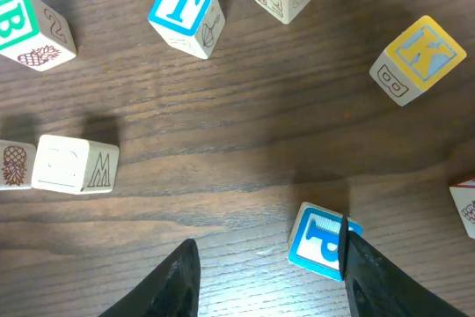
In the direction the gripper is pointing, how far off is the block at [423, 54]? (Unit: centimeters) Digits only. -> 8.1
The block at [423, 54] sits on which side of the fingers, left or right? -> right
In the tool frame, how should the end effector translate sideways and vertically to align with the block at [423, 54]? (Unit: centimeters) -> right 8.1 / up 5.9
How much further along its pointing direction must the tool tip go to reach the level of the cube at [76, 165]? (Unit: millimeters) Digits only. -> 66
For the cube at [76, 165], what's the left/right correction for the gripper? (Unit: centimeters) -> left 10.3
